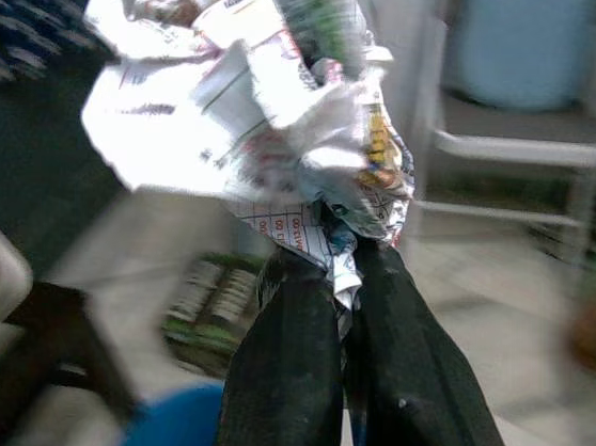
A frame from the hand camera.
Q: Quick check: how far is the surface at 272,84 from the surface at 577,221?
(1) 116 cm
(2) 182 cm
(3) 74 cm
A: 1
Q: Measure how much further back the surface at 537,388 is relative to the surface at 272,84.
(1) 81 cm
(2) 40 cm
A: 1
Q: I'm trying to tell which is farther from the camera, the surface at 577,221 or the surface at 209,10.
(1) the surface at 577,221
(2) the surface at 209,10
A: 1
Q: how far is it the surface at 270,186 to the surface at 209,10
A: 3 cm.
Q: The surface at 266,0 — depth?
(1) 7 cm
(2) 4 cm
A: 1
